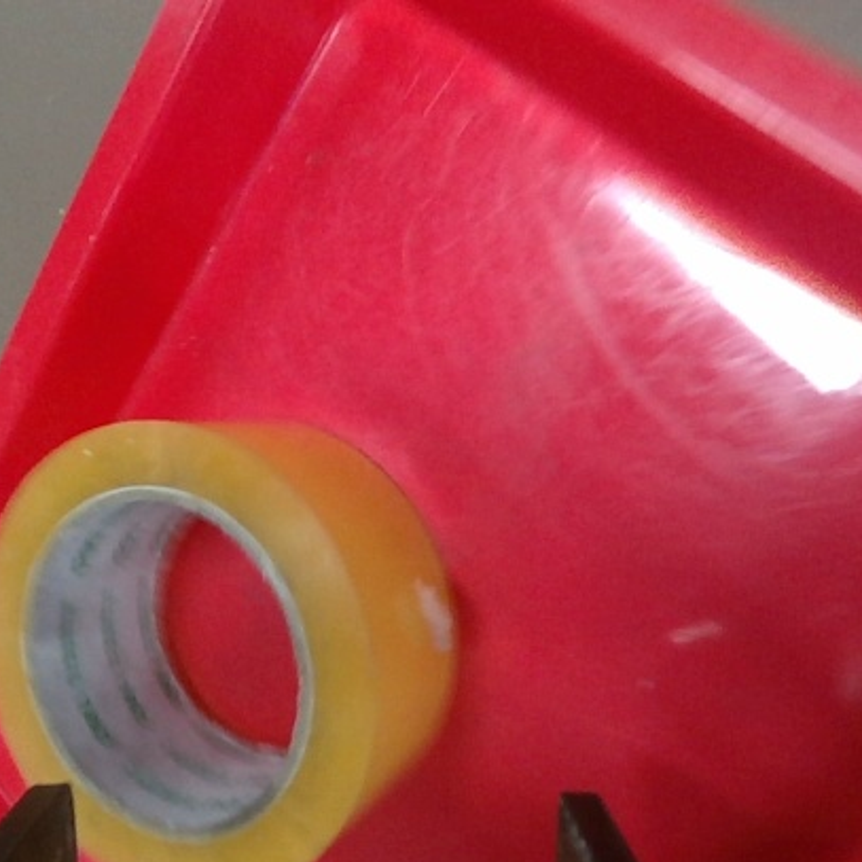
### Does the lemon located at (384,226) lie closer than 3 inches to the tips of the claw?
I can't see the lemon here.

